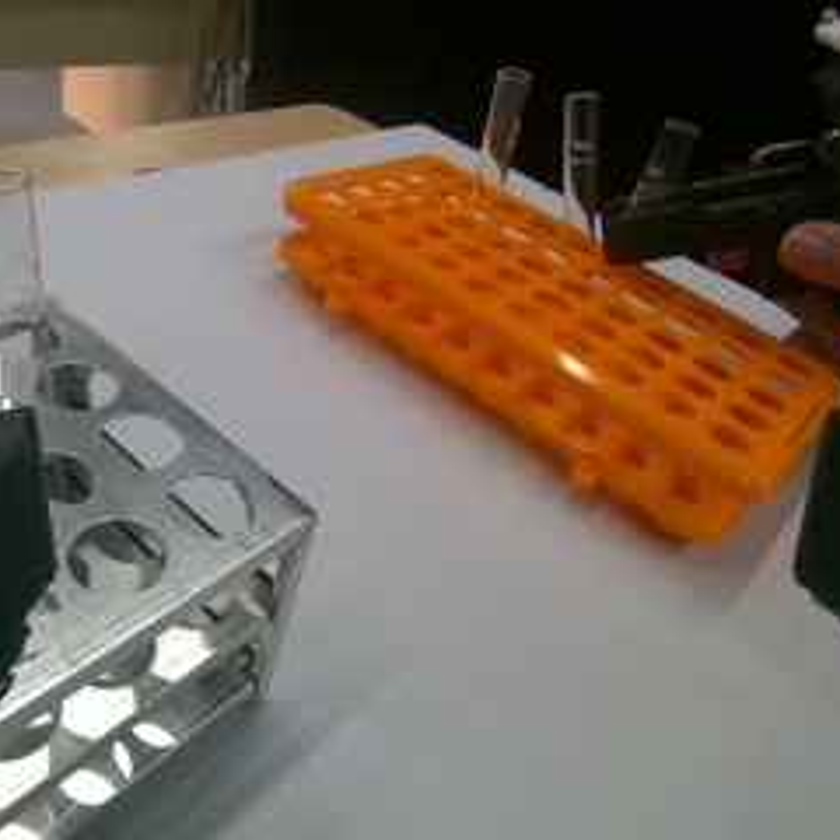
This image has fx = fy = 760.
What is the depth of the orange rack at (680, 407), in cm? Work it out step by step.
Real size ≈ 23.7 cm
Edge pixels: (286, 198), (786, 472)
Size in the image = √((786 - 286)² + (472 - 198)²) = 570 px
Distance = focal length · real size / size in the image = 760 · 23.7 / 570 = 31.6 cm
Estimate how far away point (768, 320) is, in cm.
47.3
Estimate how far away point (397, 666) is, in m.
0.227
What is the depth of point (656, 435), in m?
0.274
